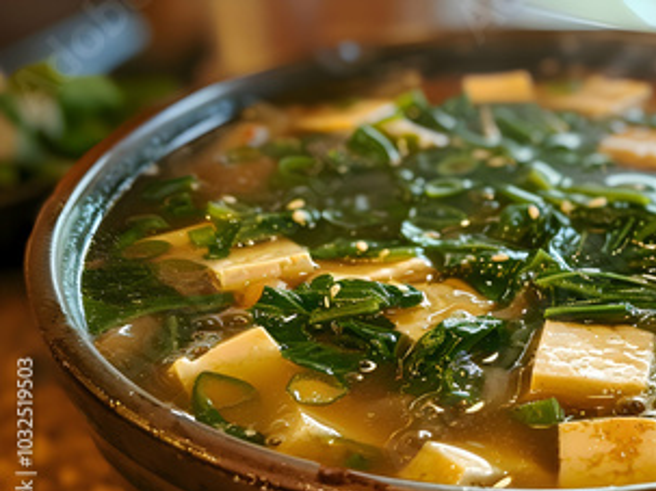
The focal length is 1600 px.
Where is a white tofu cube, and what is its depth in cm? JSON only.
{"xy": [592, 364], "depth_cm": 28.8}
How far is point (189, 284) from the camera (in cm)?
31.7
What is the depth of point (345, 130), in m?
0.39
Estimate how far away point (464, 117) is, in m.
0.40
